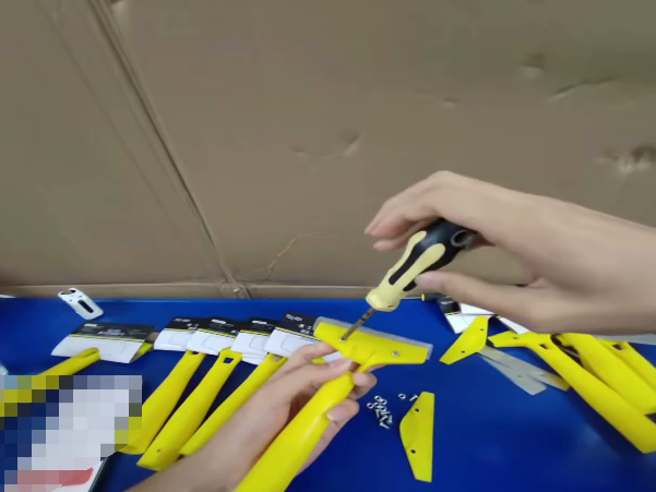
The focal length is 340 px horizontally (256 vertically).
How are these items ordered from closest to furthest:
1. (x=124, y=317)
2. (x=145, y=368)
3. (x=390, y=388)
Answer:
(x=390, y=388) → (x=145, y=368) → (x=124, y=317)

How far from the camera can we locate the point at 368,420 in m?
0.291

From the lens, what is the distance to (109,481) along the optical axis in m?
0.259

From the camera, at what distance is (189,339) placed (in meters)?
0.403

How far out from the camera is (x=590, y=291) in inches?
5.25

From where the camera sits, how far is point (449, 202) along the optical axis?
165 mm

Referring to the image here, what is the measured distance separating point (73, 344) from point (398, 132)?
49.7 cm

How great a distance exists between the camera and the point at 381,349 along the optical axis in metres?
0.277

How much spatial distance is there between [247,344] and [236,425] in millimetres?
158

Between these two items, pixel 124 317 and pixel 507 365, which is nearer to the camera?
pixel 507 365

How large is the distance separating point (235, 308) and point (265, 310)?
0.045m

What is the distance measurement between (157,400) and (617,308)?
39.3 centimetres

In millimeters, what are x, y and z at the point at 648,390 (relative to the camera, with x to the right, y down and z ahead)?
(295, 174, 274)

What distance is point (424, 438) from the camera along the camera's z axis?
26.9cm

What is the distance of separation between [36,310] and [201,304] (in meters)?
0.356

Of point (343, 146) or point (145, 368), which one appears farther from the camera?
point (145, 368)

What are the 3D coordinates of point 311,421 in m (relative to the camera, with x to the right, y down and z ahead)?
(-0.012, 0.167, 0.224)

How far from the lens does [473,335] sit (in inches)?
14.77

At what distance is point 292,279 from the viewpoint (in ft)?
1.578

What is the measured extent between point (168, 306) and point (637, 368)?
57.4 cm

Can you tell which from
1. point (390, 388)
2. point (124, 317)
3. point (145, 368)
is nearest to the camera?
point (390, 388)

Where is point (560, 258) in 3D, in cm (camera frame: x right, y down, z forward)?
(9.3, 0.7, 13.3)
